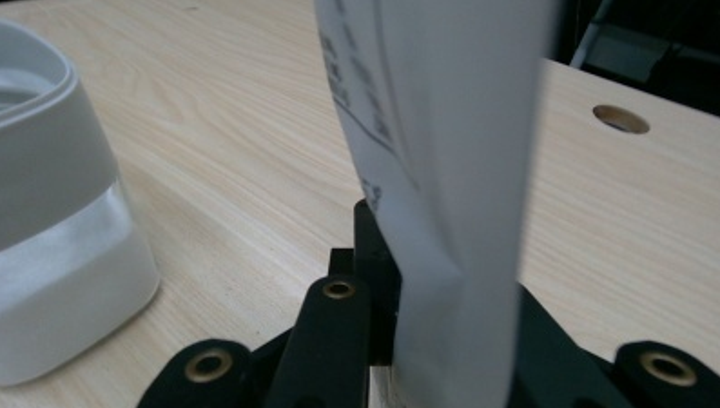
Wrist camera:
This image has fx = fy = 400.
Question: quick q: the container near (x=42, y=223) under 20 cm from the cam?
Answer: yes

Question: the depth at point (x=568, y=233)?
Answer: 23.9 cm

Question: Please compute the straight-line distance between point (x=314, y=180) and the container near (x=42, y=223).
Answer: 15.1 cm

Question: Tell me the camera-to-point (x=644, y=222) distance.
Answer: 25.4 cm

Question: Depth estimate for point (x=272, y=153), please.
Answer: 26.4 cm

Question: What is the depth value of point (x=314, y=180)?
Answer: 25.0 cm

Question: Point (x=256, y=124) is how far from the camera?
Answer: 28.7 cm

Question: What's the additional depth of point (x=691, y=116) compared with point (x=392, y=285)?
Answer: 29.6 cm

